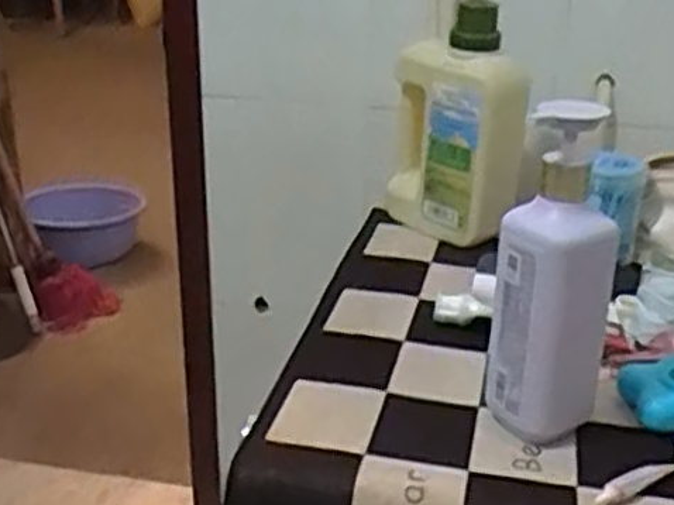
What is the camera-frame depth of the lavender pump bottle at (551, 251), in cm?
71.3
